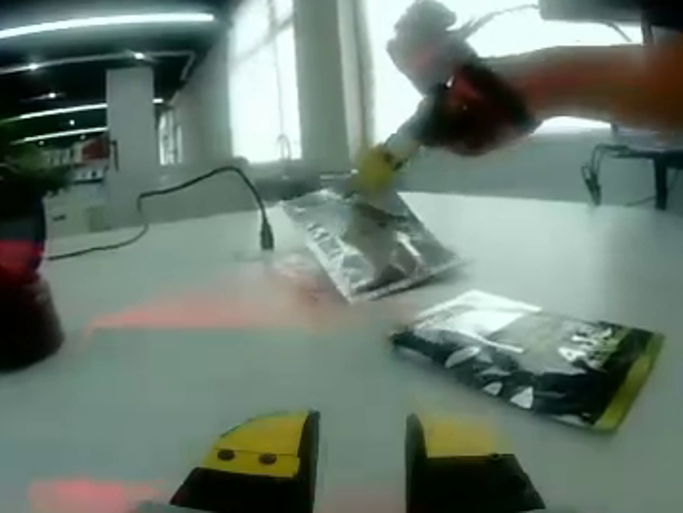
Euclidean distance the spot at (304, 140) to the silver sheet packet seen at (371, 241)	2.61 m.
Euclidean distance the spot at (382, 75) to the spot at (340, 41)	0.38 m.
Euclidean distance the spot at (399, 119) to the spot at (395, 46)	1.88 m.
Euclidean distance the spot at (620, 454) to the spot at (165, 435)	0.20 m.
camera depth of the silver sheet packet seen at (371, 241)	0.39 m.
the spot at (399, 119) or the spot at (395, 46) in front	The spot at (395, 46).
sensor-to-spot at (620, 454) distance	0.11 m.
